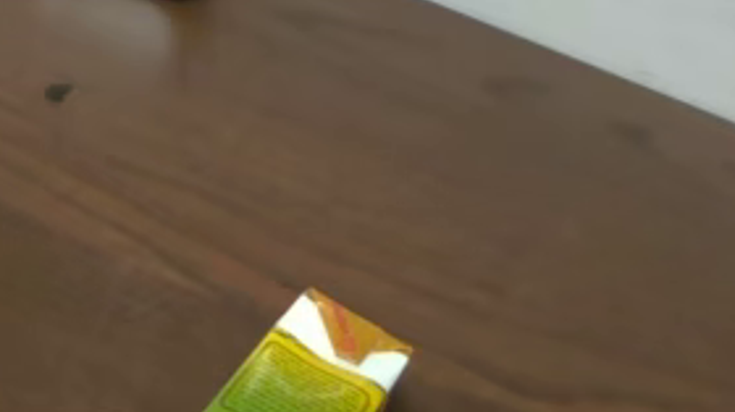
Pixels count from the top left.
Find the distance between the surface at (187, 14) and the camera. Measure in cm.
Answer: 48.2 cm
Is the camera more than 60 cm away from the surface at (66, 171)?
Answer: no
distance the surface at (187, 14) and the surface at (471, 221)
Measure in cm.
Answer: 20.4 cm
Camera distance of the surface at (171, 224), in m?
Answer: 0.349 m
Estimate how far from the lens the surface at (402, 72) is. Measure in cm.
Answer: 51.0 cm
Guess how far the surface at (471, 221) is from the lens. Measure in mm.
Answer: 416 mm
